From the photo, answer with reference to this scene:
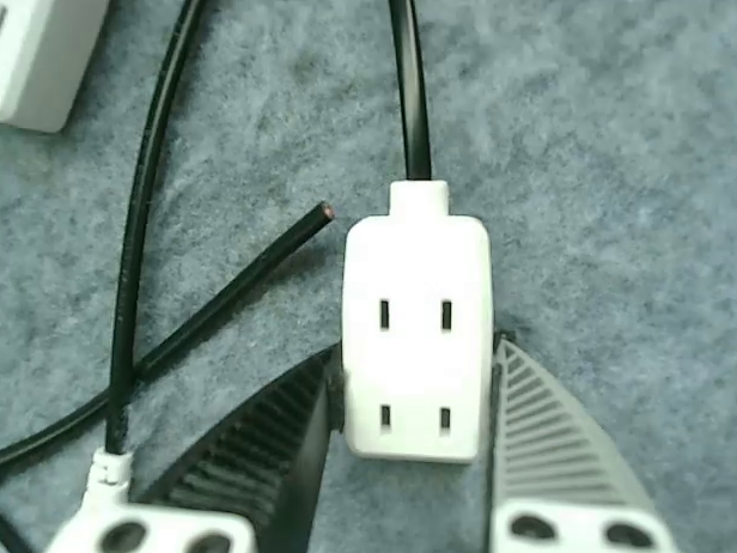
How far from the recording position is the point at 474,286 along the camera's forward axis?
0.338ft

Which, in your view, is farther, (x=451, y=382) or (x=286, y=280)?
(x=286, y=280)

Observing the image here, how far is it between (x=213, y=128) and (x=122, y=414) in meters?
0.073

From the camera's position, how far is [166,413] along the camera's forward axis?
136 mm

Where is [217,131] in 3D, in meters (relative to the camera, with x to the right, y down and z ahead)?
(-0.036, -0.035, 0.129)

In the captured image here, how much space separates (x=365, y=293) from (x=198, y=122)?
0.061m

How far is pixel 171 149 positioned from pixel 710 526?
0.156 metres

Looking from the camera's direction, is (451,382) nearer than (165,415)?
Yes

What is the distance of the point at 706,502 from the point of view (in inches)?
4.95

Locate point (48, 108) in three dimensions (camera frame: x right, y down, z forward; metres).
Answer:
(-0.073, -0.038, 0.123)

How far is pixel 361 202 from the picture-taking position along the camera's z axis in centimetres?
12.8

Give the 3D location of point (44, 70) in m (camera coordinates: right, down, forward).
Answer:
(-0.071, -0.045, 0.119)

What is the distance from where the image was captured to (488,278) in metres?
0.105

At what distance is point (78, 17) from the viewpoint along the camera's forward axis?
0.122 meters

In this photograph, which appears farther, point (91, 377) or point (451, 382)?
point (91, 377)

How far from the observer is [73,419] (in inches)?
5.35

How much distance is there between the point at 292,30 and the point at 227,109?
24 mm

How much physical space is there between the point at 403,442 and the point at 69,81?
11.1 cm

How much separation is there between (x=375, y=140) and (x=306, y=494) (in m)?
0.078

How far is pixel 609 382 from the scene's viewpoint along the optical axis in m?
0.126

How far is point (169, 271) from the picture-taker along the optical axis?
0.134 meters
